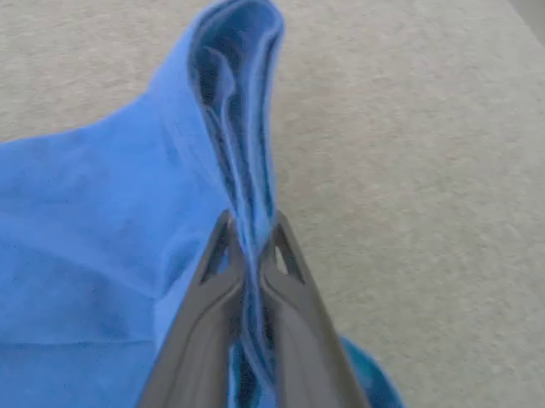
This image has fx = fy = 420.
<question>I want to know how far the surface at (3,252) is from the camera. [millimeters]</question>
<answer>Maybe 141 millimeters.</answer>
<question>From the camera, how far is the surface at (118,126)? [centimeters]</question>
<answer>Roughly 15.8 centimeters from the viewpoint.</answer>
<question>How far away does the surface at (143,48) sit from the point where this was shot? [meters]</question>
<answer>The surface at (143,48) sits about 0.183 meters away.</answer>
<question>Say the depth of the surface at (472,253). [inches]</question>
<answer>I'd say 6.7 inches.</answer>
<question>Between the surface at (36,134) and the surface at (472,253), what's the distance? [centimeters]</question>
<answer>Roughly 18.5 centimeters in a straight line.</answer>
